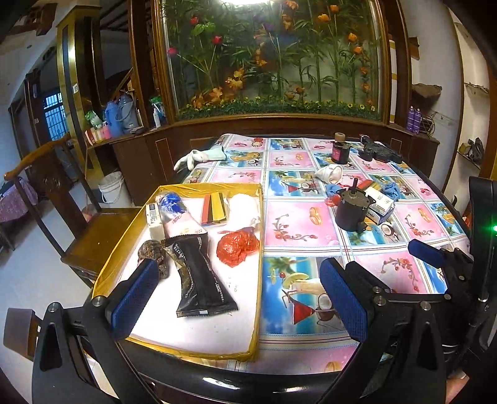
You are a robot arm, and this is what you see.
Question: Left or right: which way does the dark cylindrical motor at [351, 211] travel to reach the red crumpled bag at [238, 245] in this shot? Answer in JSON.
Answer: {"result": "left"}

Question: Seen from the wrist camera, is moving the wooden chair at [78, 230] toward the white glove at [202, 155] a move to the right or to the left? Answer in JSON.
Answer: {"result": "right"}

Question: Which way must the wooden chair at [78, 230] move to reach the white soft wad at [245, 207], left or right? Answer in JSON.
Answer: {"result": "right"}

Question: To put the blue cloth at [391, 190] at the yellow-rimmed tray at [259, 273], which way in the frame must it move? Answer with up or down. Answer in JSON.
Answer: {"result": "down"}

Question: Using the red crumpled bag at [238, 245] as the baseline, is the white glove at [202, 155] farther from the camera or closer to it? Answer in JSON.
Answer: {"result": "farther"}

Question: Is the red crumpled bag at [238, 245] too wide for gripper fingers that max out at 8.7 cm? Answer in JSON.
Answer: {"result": false}

